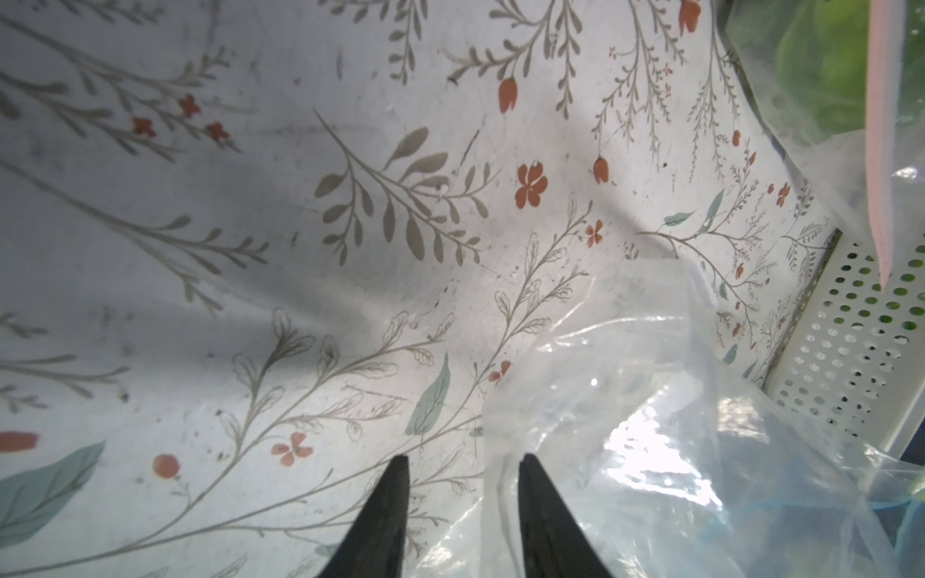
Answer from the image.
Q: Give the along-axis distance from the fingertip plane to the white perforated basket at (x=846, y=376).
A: The forward offset of the white perforated basket at (x=846, y=376) from the gripper's fingertips along the gripper's axis is 15.5 cm.
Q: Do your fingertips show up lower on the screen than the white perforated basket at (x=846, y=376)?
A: Yes.
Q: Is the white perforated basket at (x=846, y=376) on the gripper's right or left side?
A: The lateral correction needed for the white perforated basket at (x=846, y=376) is to the right.
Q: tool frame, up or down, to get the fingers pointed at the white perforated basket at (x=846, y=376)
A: In the end effector's frame, pointing straight at the white perforated basket at (x=846, y=376) requires the gripper to move down.
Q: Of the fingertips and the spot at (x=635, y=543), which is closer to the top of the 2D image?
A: The fingertips are closer to the top edge than the spot at (x=635, y=543).
